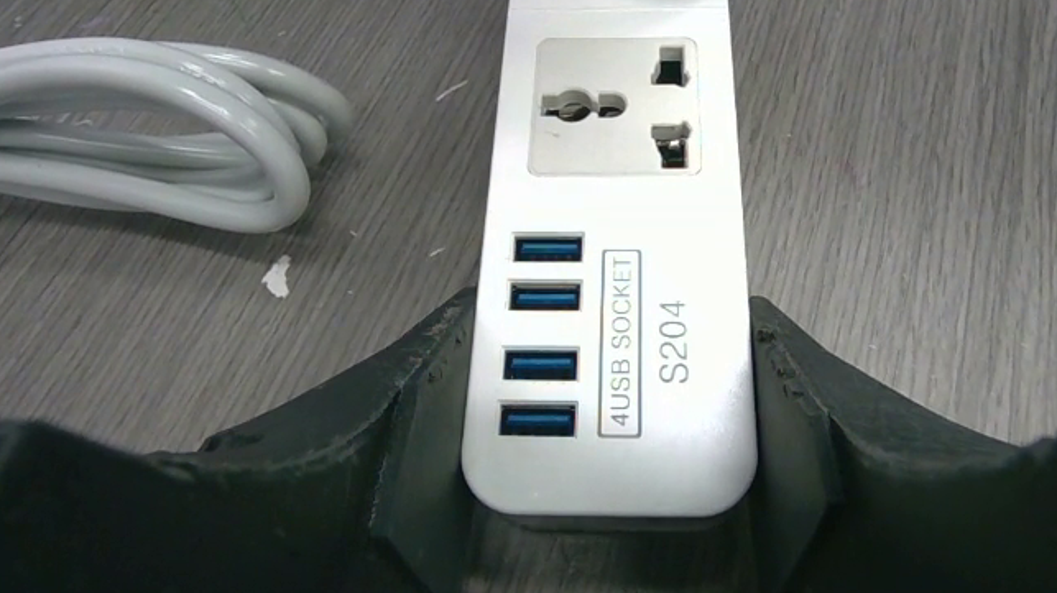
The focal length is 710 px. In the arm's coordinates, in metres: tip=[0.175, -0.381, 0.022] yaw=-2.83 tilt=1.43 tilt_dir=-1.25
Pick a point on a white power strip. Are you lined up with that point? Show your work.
White power strip: pixel (610, 378)
Spot straight below the gripper: (611, 311)
Gap right in the picture ≈ 0.001 m
Gap up in the picture ≈ -0.022 m
Picture right, in the arm's axes = (cos(yaw), sin(yaw)) = (cos(-2.83), sin(-2.83)) = (-0.952, -0.307)
Picture up, in the arm's axes = (-sin(yaw), cos(yaw)) = (0.307, -0.952)
Move = gap right × picture right + gap up × picture up = 0.001 × (-0.952, -0.307) + (-0.022) × (0.307, -0.952) = (-0.008, 0.021) m
Goal = tip + move = (0.175, -0.381) + (-0.008, 0.021) = (0.167, -0.360) m
Distance to move = √((-0.008)² + 0.021²) = 0.022 m
Lined up (within 0.02 m)? 0.022 ≥ 0.02, so no
